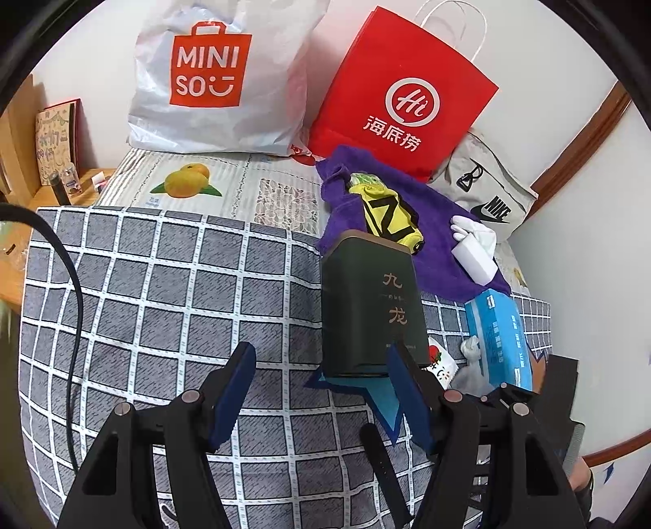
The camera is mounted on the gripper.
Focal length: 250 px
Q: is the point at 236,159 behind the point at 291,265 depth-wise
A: Yes
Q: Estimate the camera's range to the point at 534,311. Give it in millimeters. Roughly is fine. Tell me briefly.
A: Estimated at 431 millimetres.
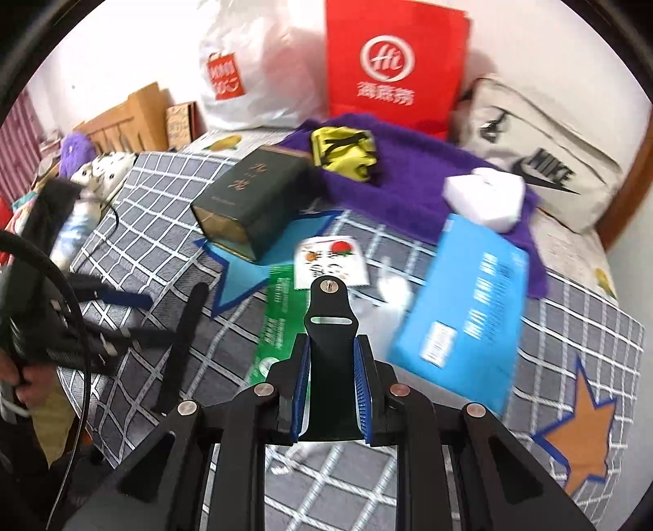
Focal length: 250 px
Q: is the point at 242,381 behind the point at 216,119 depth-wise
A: No
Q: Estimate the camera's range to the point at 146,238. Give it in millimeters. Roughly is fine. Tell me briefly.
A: Estimated at 270 millimetres.
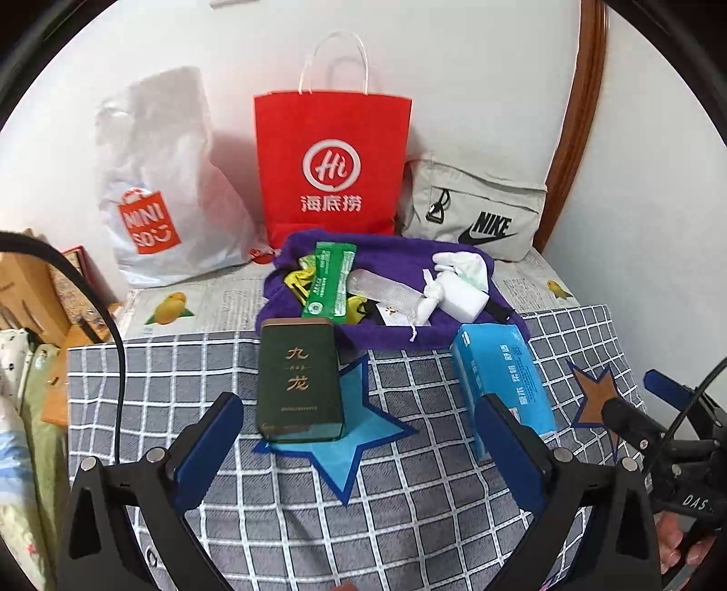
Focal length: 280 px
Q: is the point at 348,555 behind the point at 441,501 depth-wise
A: No
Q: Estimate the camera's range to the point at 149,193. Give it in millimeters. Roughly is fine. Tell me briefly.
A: Estimated at 255 millimetres.
